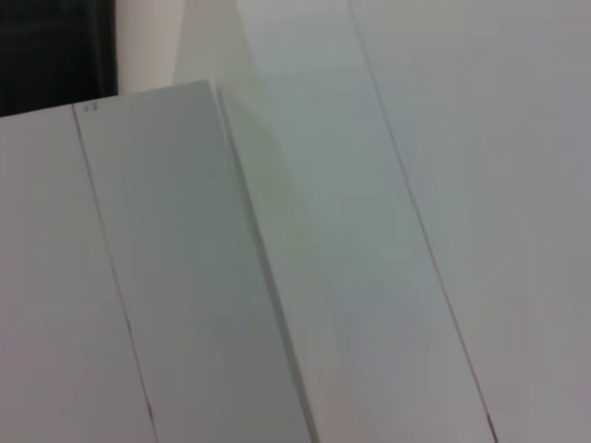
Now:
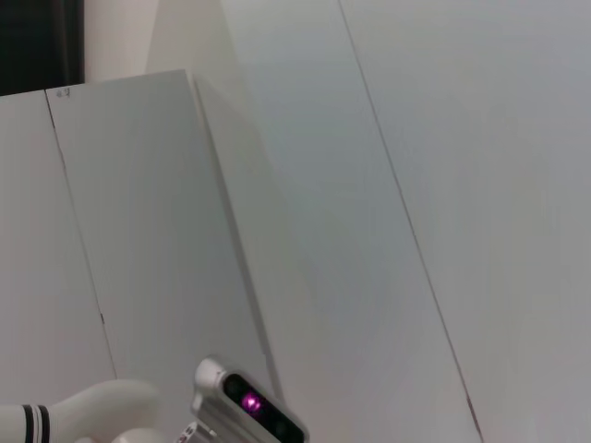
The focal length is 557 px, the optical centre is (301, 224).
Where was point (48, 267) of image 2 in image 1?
[79, 279]
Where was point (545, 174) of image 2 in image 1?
[562, 188]
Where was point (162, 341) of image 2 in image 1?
[192, 351]
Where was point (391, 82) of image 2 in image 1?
[404, 92]
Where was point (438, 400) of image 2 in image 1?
[462, 417]
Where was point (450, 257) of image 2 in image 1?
[468, 271]
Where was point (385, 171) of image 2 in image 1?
[401, 182]
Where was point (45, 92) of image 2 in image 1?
[73, 107]
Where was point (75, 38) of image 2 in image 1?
[107, 50]
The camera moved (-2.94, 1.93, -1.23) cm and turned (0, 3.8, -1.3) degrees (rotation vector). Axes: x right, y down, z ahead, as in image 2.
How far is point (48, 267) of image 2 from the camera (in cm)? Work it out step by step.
In image 1: (79, 279)
Lens distortion: small
With the camera's turn undone = (79, 279) rotated by (0, -3.8, 1.3) degrees = (34, 275)
Disparity in x = 34 − 48 = -14 px
Pixels from centre = 34 − 301 = -267 px
Depth = (focal length × move right − pixels from centre × move ahead) / disparity = (557 × (-2.94) − (-267) × (-1.23)) / (-14) = (-1637.58 − 328.41) / (-14) = -1965.99 / (-14) = 140.4 cm
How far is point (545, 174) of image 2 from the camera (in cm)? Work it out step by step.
In image 1: (562, 188)
Lens distortion: small
With the camera's turn undone = (562, 188) rotated by (0, -3.8, 1.3) degrees = (519, 194)
Disparity in x = 519 − 545 = -26 px
Pixels from centre = 519 − 301 = 218 px
Depth = (focal length × move right − pixels from centre × move ahead) / disparity = (557 × (-2.94) − 218 × (-1.23)) / (-26) = (-1637.58 − (-268.14)) / (-26) = -1369.44 / (-26) = 52.7 cm
